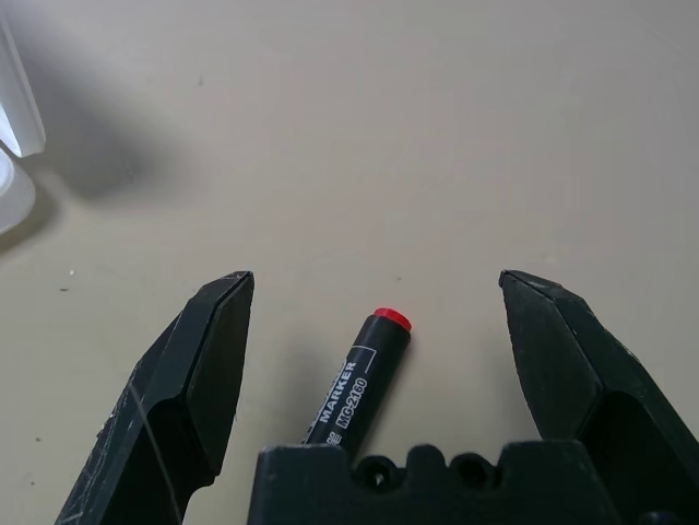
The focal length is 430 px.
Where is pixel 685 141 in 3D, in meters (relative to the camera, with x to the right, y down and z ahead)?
(0.209, -0.074, 0.260)

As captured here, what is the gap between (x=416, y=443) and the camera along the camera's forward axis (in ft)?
0.502

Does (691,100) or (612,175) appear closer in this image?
(612,175)

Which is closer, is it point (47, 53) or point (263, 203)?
point (263, 203)

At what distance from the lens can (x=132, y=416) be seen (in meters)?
0.072

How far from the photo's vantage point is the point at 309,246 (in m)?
0.190

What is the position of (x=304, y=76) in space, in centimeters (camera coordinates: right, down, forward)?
(-2.3, -10.8, 24.8)

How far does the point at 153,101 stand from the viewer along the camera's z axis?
22.5 cm

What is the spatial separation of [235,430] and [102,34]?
0.237 m

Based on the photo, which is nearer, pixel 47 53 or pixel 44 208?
pixel 44 208

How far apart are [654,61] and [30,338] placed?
0.404 metres

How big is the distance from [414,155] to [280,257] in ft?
0.304

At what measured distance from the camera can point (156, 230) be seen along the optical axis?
0.186 meters

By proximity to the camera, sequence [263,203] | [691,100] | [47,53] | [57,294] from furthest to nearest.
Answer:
[691,100]
[47,53]
[263,203]
[57,294]

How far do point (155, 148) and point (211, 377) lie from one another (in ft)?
0.520

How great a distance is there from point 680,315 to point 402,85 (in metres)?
0.186

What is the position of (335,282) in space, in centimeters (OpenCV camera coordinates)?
(-0.3, 0.9, 18.3)

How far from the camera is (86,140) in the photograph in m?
0.207

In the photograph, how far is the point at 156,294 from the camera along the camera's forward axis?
17.1 centimetres

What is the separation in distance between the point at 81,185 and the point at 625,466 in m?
0.218

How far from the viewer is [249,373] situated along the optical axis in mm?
160

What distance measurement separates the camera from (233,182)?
8.01 inches

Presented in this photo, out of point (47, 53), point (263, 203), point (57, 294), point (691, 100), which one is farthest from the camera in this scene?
point (691, 100)
